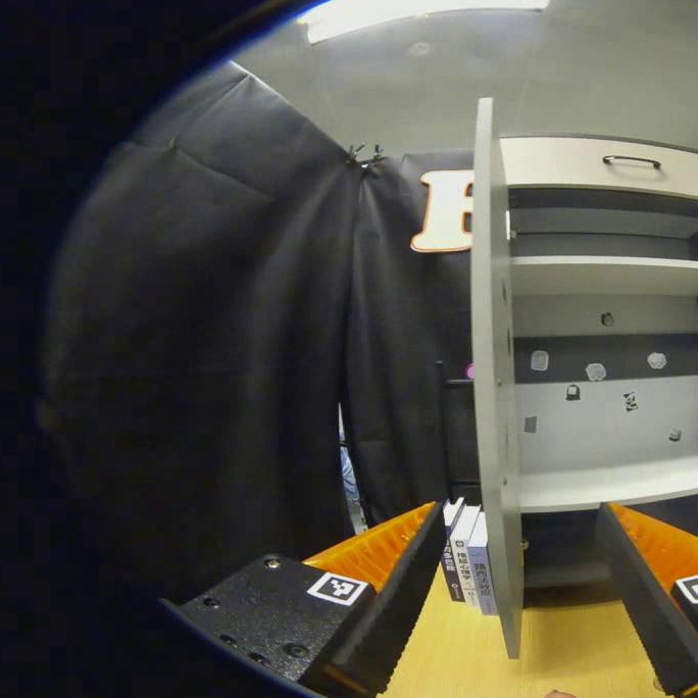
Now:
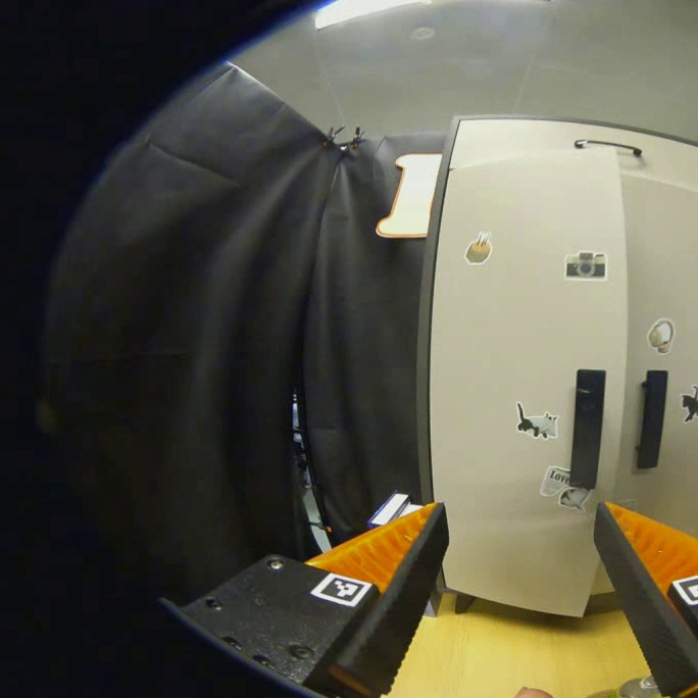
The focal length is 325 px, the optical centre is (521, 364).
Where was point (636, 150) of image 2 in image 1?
[655, 163]
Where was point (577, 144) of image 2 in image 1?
[604, 160]
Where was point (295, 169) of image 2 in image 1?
[325, 186]
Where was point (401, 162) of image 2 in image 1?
[426, 179]
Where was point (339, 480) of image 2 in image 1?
[388, 491]
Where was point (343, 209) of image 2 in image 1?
[373, 226]
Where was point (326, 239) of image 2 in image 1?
[359, 256]
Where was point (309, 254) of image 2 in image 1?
[345, 271]
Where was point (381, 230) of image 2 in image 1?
[415, 245]
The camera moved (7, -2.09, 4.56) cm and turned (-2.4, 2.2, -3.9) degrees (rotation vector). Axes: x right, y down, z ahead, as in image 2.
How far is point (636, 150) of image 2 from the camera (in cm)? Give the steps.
Same point in image 1: (655, 163)
Lens distortion: too large to triangulate
Depth ≈ 40.0 cm
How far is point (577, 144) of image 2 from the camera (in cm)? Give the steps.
Same point in image 1: (604, 160)
Lens distortion: too large to triangulate
Depth ≈ 40.7 cm
